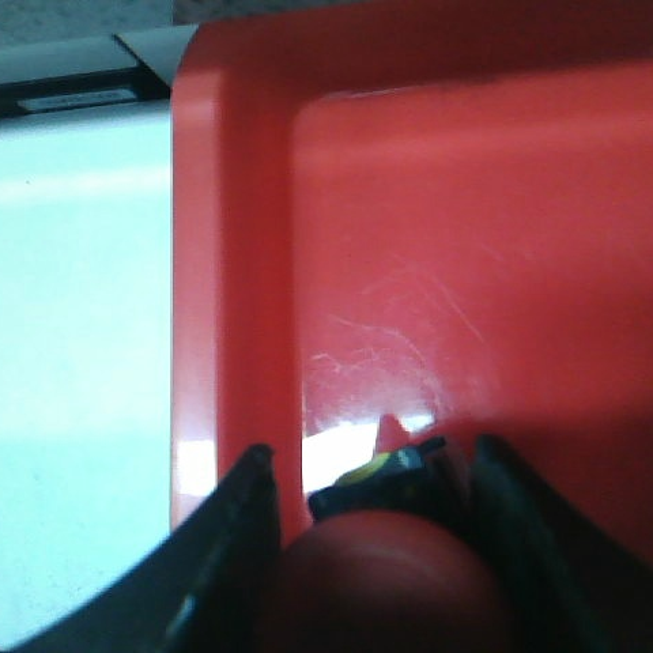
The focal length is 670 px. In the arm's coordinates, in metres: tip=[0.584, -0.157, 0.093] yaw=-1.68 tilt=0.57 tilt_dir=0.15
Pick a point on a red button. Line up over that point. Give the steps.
Red button: at (395, 584)
Going straight down, the gripper lands at: (385, 494)
Offset right in the picture ≈ 0.005 m
Offset up in the picture ≈ -0.010 m
Picture right, in the arm's axes = (cos(yaw), sin(yaw)) = (cos(-1.68), sin(-1.68)) = (-0.109, -0.994)
Picture up, in the arm's axes = (-sin(yaw), cos(yaw)) = (0.994, -0.109)
Move = offset right * picture right + offset up * picture up = 0.005 * (-0.109, -0.994) + (-0.010) * (0.994, -0.109) = (-0.010, -0.004) m
New position = tip + move = (0.584, -0.157) + (-0.010, -0.004) = (0.574, -0.161) m
Length of the move = sqrt((-0.010)^2 + (-0.004)^2) = 0.011 m
Lined up to begin with (within 0.02 m)? 0.011 < 0.02, so yes
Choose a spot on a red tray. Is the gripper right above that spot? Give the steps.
Red tray: at (550, 274)
Going straight down, the gripper lands at: (385, 494)
Offset right in the picture ≈ 0.037 m
Offset up in the picture ≈ 0.052 m
Picture right, in the arm's axes = (cos(yaw), sin(yaw)) = (cos(-1.68), sin(-1.68)) = (-0.109, -0.994)
Picture up, in the arm's axes = (-sin(yaw), cos(yaw)) = (0.994, -0.109)
Move = offset right * picture right + offset up * picture up = 0.037 * (-0.109, -0.994) + 0.052 * (0.994, -0.109) = (0.048, -0.042) m
New position = tip + move = (0.584, -0.157) + (0.048, -0.042) = (0.632, -0.199) m
Length of the move = sqrt(0.048^2 + (-0.042)^2) = 0.064 m
Lined up (within 0.02 m)? 0.064 >= 0.02, so no
